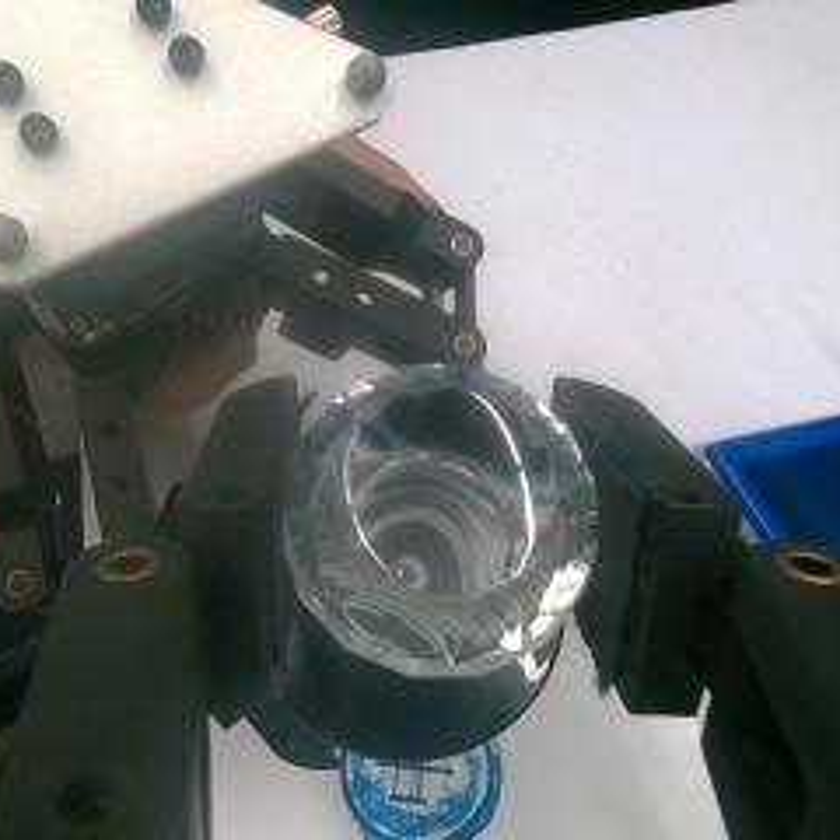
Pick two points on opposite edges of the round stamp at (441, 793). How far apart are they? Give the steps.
Physical size ≈ 4.0 cm
Edges: (347, 803), (500, 788)
Size in pixels = √((500 − 347)² + (803 − 788)²) = 154 px
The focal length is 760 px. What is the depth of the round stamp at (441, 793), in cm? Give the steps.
Distance from the camera = focal length × physical size ÷ size in pixels = 760 × 4.0 ÷ 154 = 19.7 cm
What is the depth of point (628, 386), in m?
0.281
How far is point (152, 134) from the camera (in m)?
0.099
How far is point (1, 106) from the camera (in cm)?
9.5
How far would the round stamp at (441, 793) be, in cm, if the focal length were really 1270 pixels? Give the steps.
Distance from the camera = focal length × physical size ÷ size in pixels = 1270 × 4.0 ÷ 154 = 33.0 cm
